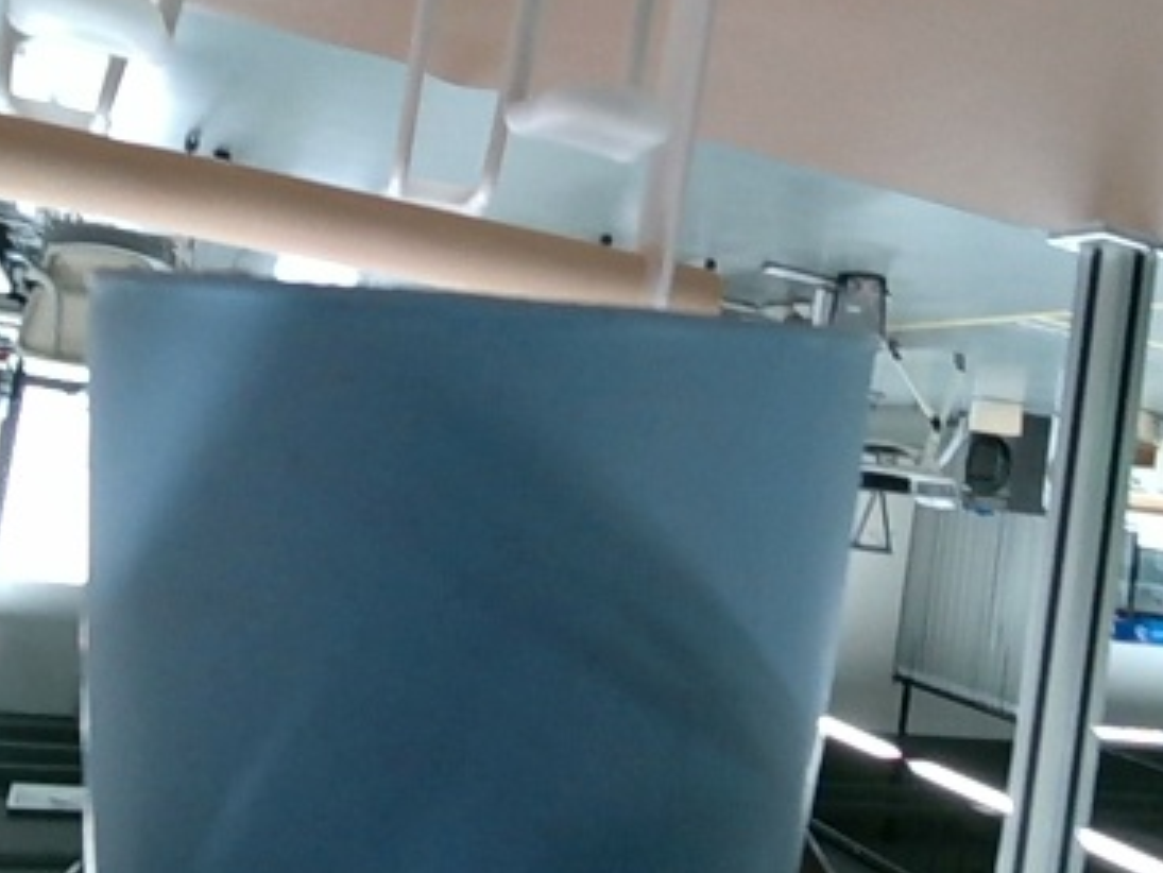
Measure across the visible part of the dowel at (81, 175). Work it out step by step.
Physical span: about 1.3 cm
Endpoints: (74, 212), (90, 131)
Span in the image = sqrt((90 - 74)^2 + (212 - 131)^2) = 83 px
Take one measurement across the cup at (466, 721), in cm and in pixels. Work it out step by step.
Physical span: about 6.4 cm
Endpoints: (86, 701), (818, 741)
Span in the image = sqrt((818 - 86)^2 + (741 - 701)^2) = 733 px
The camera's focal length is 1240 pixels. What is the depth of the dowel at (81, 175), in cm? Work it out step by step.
Distance from the camera = focal length * physical span / span in the image = 1240 * 1.3 / 83 = 19.4 cm
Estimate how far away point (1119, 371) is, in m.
0.81
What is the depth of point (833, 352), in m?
0.10
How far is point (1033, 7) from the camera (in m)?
0.48
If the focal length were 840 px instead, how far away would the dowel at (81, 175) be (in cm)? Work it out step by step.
Distance from the camera = focal length * physical span / span in the image = 840 * 1.3 / 83 = 13.2 cm
